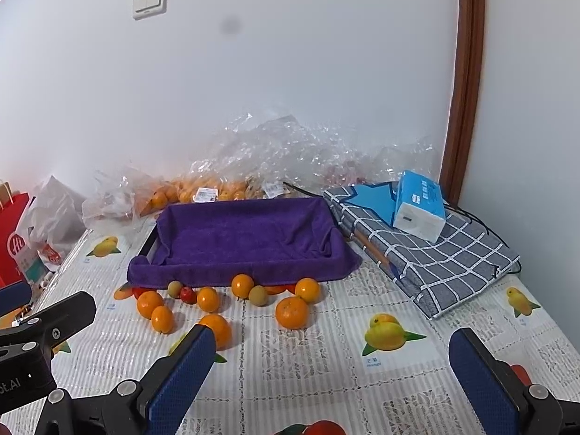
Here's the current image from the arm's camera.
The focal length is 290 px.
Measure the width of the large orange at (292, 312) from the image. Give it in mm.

roughly 41 millimeters

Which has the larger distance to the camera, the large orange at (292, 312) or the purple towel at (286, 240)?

the purple towel

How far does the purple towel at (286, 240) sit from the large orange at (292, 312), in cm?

roughly 17.7 centimeters

